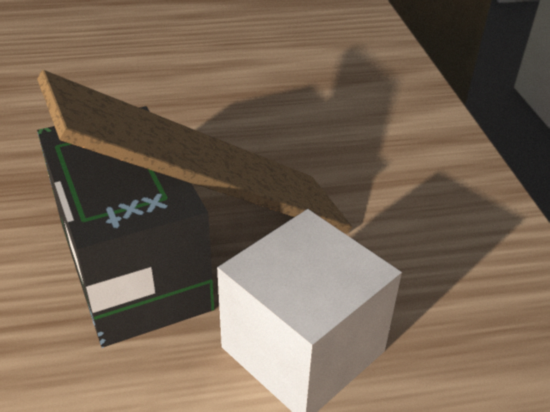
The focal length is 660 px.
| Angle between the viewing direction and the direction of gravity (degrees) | 49 |
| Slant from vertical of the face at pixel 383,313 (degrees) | 0 |
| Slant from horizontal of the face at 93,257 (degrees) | 90 |
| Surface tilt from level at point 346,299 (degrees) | 0 |
